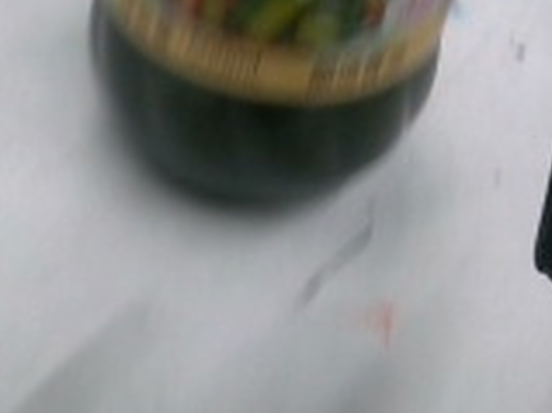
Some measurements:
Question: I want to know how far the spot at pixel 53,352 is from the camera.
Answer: Looks like 12 cm.

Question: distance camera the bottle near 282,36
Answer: It's about 11 cm away.

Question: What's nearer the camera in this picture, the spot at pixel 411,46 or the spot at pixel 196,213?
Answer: The spot at pixel 411,46.

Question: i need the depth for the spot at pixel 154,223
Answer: Roughly 14 cm from the viewpoint.

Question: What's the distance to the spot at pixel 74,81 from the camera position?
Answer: The depth is 16 cm.

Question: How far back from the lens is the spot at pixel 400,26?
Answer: Roughly 11 cm from the viewpoint.

